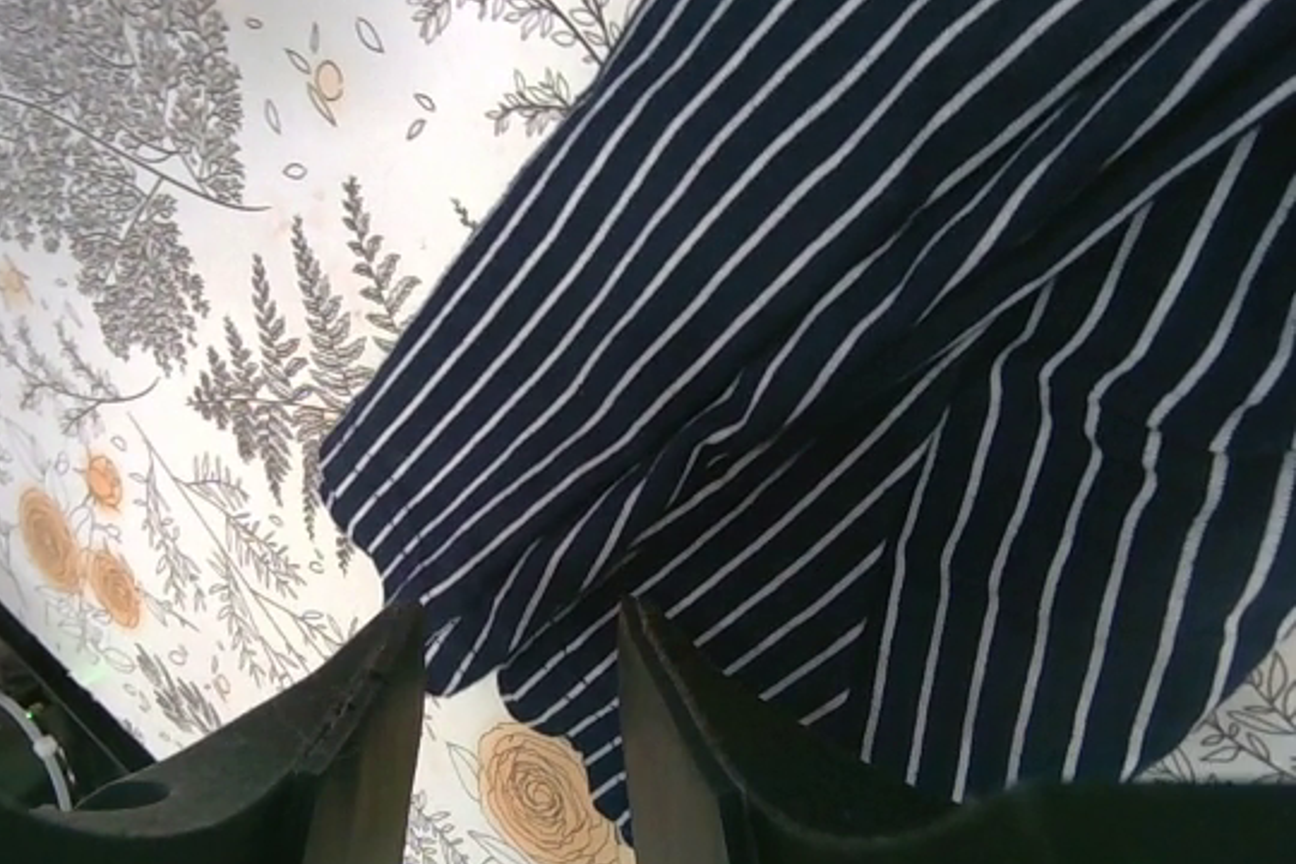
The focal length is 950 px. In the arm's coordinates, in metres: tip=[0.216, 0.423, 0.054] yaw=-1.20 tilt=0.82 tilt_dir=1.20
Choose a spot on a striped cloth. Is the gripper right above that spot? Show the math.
Striped cloth: pixel (860, 346)
Where the gripper would land: (558, 601)
Offset right in the image ~ 0.044 m
Offset up in the image ~ 0.047 m
Image right, in the arm's axes = (cos(yaw), sin(yaw)) = (cos(-1.20), sin(-1.20)) = (0.362, -0.932)
Image up, in the arm's axes = (-sin(yaw), cos(yaw)) = (0.932, 0.362)
Move = offset right * image right + offset up * image up = 0.044 * (0.362, -0.932) + 0.047 * (0.932, 0.362) = (0.060, -0.024) m
New position = tip + move = (0.216, 0.423) + (0.060, -0.024) = (0.276, 0.399) m
Distance to move = sqrt(0.060**2 + (-0.024)**2) = 0.065 m
Lined up (within 0.02 m)? 0.065 >= 0.02, so no
